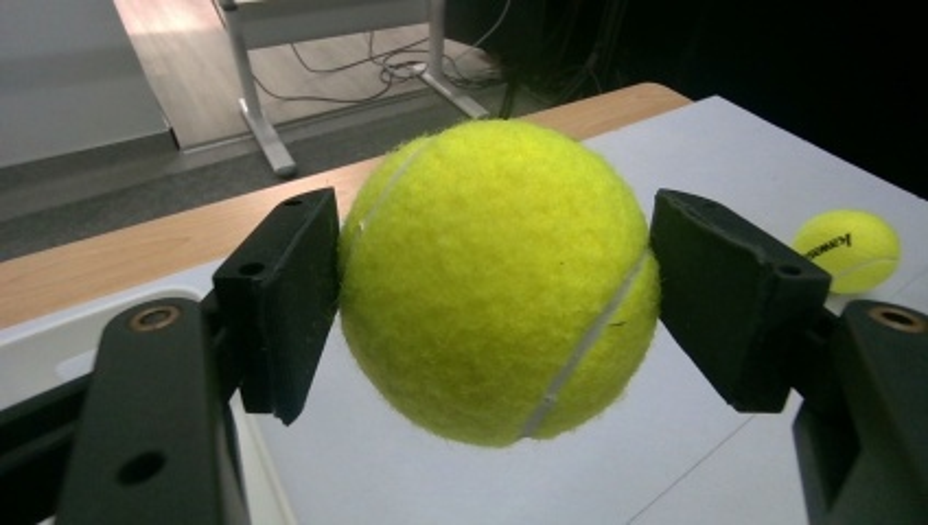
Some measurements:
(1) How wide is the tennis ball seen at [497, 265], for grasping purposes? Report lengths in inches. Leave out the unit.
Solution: 2.6
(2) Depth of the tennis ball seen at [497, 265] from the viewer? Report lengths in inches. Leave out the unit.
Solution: 3.4
